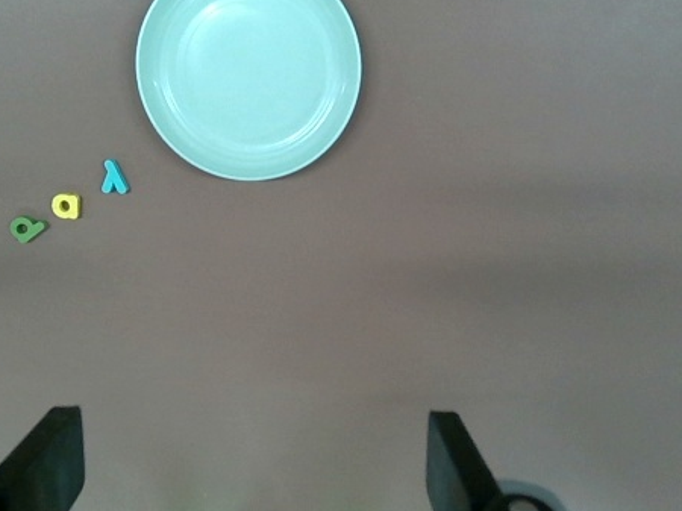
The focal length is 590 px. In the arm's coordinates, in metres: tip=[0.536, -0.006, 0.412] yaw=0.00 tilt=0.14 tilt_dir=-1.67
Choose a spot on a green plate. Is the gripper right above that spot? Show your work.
Green plate: at (249, 65)
Going straight down, the gripper lands at: (288, 169)
Error right in the image ≈ -0.035 m
Error up in the image ≈ 0.094 m
Image right, in the arm's axes = (cos(yaw), sin(yaw)) = (cos(0.00), sin(0.00)) = (1.000, 0.000)
Image up, in the arm's axes = (-sin(yaw), cos(yaw)) = (0.000, 1.000)
Move = error right · image right + error up · image up = -0.035 · (1.000, 0.000) + 0.094 · (0.000, 1.000) = (-0.035, 0.094) m
Target = tip + move = (0.536, -0.006) + (-0.035, 0.094) = (0.501, 0.088) m
Length of the move = √((-0.035)² + 0.094²) = 0.100 m
Lined up (within 0.02 m)? 0.100 ≥ 0.02, so no
